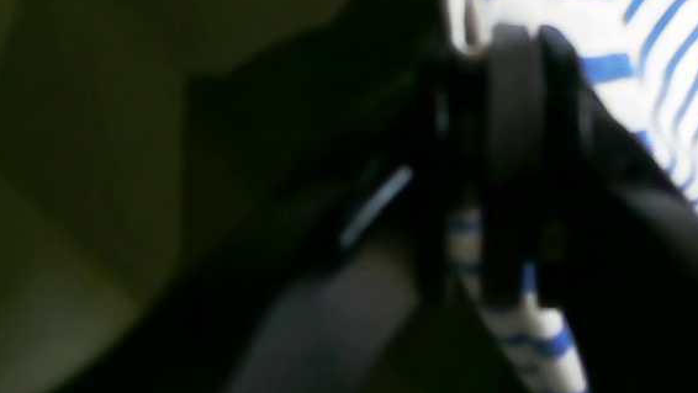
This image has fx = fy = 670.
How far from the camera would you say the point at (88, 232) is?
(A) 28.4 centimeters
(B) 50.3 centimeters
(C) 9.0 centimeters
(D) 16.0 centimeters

D

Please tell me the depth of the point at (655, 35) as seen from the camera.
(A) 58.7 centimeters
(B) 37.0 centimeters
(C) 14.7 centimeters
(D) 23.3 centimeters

D

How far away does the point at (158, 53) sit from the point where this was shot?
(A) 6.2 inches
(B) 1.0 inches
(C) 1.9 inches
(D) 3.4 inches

A

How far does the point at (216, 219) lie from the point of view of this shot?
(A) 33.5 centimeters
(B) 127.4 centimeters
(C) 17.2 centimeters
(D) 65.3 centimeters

C

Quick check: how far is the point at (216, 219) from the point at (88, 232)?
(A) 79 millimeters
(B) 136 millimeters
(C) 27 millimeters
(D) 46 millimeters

C

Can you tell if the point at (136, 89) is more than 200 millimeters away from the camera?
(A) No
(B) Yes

A

